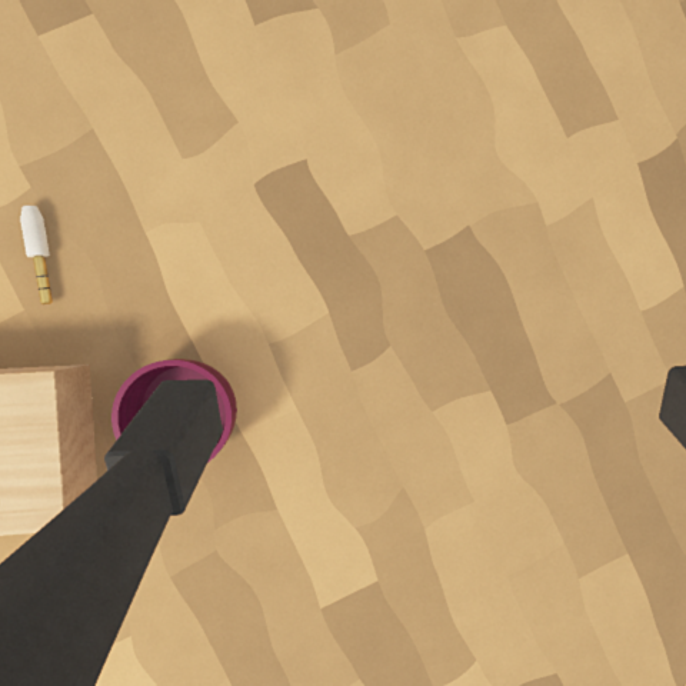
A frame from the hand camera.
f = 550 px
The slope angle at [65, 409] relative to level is 90 deg.
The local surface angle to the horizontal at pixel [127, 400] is 86 deg.
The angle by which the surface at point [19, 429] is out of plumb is 90 deg.
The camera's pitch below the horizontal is 88 deg.
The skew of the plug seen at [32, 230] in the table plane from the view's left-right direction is 82 deg.
